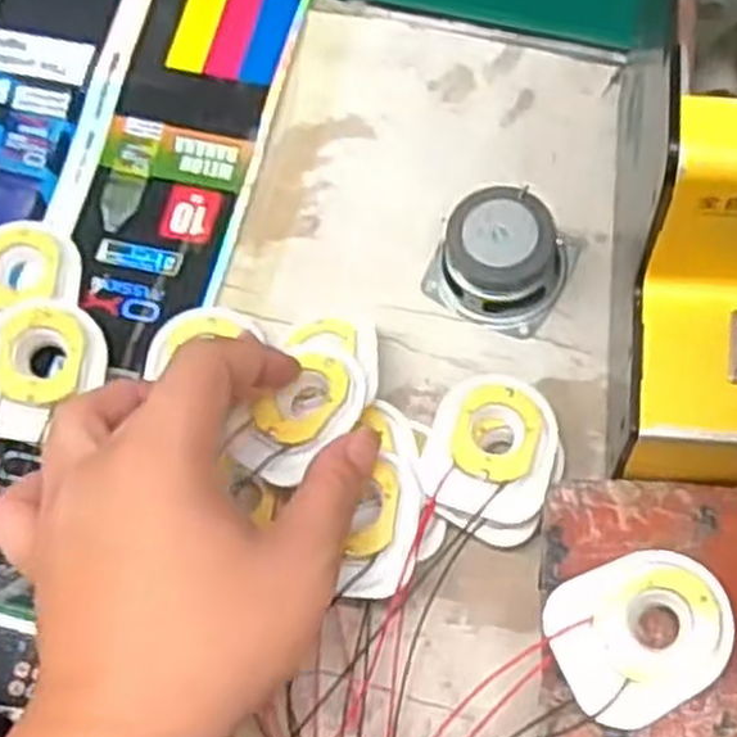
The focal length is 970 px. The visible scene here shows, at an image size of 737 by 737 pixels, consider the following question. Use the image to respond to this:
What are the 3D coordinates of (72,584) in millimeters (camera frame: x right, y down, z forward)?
(-89, 67, 302)

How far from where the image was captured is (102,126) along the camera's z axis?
1.553ft

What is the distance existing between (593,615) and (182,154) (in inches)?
11.22

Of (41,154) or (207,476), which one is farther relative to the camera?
(41,154)

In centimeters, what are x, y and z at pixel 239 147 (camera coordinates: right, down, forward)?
(-5.6, -9.7, 46.0)

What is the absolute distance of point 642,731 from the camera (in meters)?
0.299

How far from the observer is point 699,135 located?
267mm

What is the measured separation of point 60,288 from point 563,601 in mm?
257

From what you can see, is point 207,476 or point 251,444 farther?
point 251,444

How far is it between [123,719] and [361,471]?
0.122m

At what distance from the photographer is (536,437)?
373mm

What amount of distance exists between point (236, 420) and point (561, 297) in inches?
5.79

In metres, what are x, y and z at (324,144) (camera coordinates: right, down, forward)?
(-0.018, -0.099, 0.456)

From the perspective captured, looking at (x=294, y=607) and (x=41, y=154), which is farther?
(x=41, y=154)

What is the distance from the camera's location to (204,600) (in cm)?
28.7

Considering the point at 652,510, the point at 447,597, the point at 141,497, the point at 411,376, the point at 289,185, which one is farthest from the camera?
the point at 289,185

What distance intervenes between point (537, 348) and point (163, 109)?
206 mm

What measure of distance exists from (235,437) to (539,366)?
0.127m

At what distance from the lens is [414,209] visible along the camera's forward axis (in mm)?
440

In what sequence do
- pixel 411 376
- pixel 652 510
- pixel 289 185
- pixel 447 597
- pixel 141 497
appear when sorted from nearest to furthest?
pixel 141 497
pixel 652 510
pixel 447 597
pixel 411 376
pixel 289 185

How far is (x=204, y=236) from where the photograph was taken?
44.7cm

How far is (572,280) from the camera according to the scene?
41.8 centimetres

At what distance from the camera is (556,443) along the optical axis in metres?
0.373
